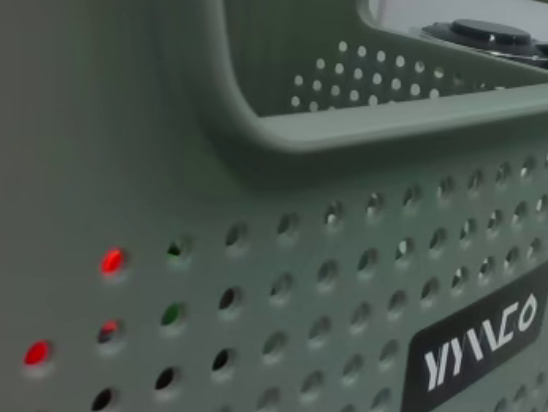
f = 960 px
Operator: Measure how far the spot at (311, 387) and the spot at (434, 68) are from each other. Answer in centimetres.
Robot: About 27.5 centimeters.
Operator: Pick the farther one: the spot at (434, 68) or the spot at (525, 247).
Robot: Farther: the spot at (434, 68)
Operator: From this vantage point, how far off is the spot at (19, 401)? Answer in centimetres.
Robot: 12.0 centimeters, roughly.
